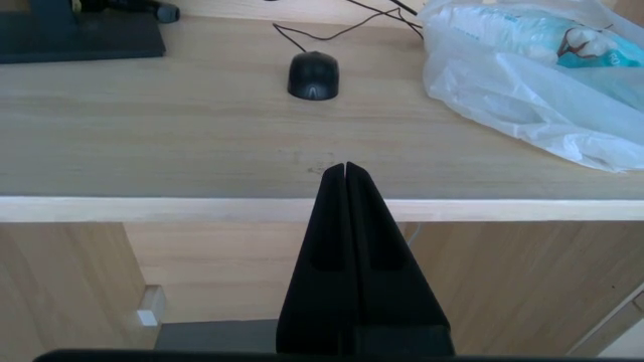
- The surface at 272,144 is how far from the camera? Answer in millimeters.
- Depth: 264 mm.
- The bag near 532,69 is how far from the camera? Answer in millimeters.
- Depth: 275 mm.
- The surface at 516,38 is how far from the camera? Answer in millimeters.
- Depth: 323 mm.
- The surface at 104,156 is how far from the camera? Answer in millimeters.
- Depth: 245 mm.
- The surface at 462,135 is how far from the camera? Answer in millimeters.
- Depth: 290 mm.
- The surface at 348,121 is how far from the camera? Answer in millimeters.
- Depth: 298 mm.
